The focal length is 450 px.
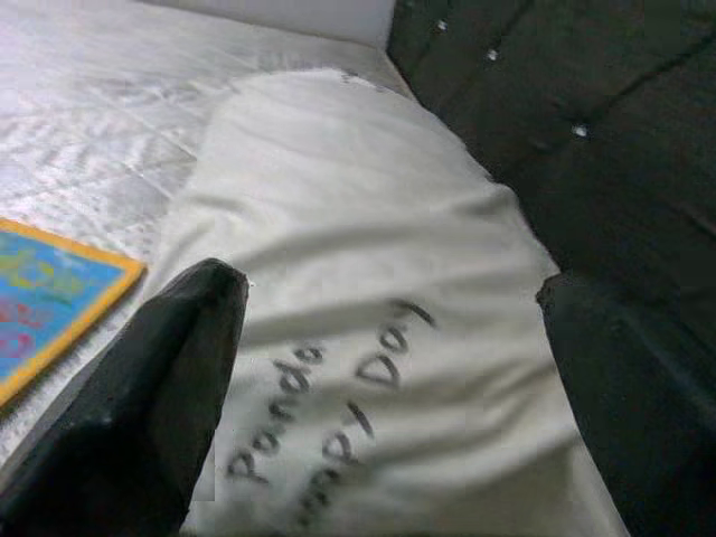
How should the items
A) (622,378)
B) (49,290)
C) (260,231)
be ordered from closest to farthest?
(622,378) < (260,231) < (49,290)

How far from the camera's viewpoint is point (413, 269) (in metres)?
0.291

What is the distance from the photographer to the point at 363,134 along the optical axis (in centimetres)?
42.0

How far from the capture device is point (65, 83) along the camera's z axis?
0.771m

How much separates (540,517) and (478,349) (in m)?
0.119

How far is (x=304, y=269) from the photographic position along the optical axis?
284mm

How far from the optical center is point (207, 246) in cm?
30.8

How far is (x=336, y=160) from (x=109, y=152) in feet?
1.367

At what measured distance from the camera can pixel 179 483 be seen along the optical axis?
0.068 meters

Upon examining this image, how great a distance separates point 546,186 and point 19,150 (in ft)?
2.263

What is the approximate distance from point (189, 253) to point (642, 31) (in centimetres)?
50.4

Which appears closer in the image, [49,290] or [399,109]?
[49,290]

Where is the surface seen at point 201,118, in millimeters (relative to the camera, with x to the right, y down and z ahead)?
(-268, -253, 780)

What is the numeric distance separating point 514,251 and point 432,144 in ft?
0.502

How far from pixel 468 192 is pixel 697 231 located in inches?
8.58

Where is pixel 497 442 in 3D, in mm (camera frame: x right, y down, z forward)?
(80, 101, 262)

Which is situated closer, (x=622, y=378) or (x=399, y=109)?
(x=622, y=378)

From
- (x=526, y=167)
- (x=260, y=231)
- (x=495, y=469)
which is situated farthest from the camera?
(x=526, y=167)

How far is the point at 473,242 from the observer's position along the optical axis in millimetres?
326

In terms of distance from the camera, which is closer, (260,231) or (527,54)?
(260,231)

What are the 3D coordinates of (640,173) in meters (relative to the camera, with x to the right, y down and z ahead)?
(0.291, -0.095, 0.469)

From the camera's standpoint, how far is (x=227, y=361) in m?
0.090

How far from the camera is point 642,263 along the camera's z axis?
0.461m
